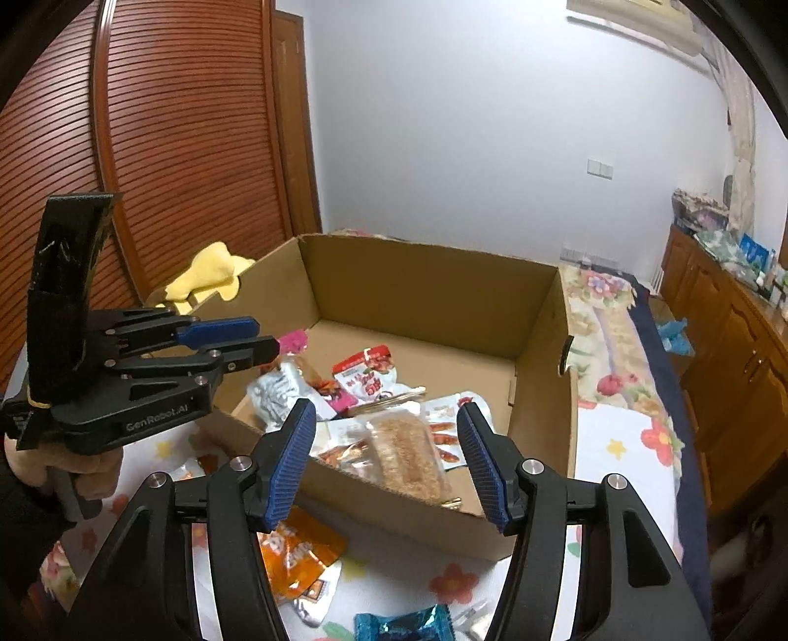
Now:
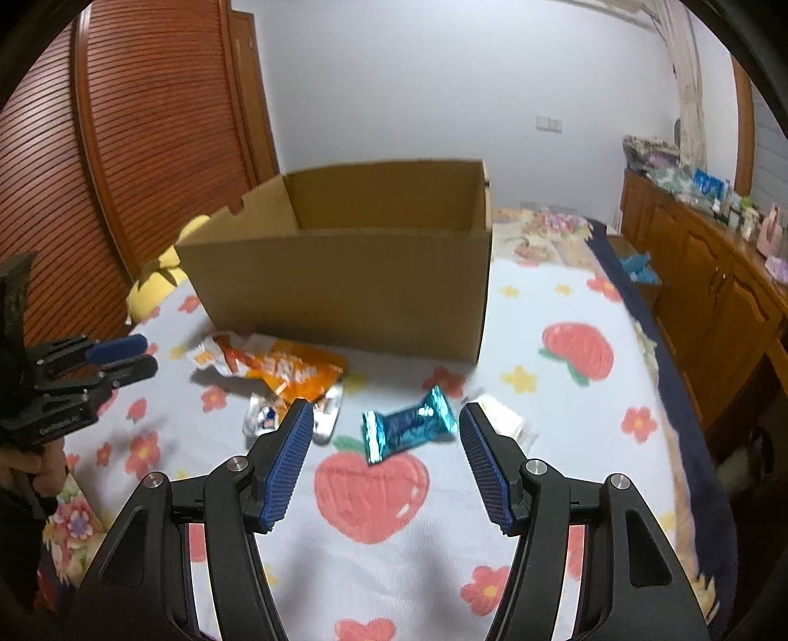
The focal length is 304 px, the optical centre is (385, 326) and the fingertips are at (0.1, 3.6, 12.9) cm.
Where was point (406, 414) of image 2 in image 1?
[403, 627]
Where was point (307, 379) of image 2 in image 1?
[299, 562]
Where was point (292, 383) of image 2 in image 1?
[282, 567]
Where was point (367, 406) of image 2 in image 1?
[363, 598]
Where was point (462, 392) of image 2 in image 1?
[471, 597]
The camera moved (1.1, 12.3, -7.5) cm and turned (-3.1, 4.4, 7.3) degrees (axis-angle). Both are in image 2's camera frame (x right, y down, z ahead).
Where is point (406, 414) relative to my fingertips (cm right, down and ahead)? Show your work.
In image 1: (403, 627)
Lens distortion: too large to triangulate
Depth ≈ 21.3 cm
Right of the camera = (x - centre x) · depth / focal length = (406 - 385) · 21.3 / 304 = 1.5 cm
Down from the camera = (y - centre y) · depth / focal length = (414 - 326) · 21.3 / 304 = 6.2 cm
Offset = (right, down, depth) - fingertips = (1.5, 6.2, 21.3) - (0.1, 3.6, 12.9) = (1.4, 2.6, 8.4) cm
Would closing now pinch that exact spot? no
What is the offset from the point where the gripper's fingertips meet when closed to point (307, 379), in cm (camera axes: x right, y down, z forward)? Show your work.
In image 1: (299, 562)
Lens distortion: too large to triangulate
Depth ≈ 24.4 cm
Right of the camera ≈ -6.5 cm
Down from the camera ≈ 4.4 cm
Offset = (right, down, depth) - fingertips = (-6.5, 4.4, 24.4) - (0.1, 3.6, 12.9) = (-6.6, 0.8, 11.5) cm
Would closing now pinch that exact spot? no
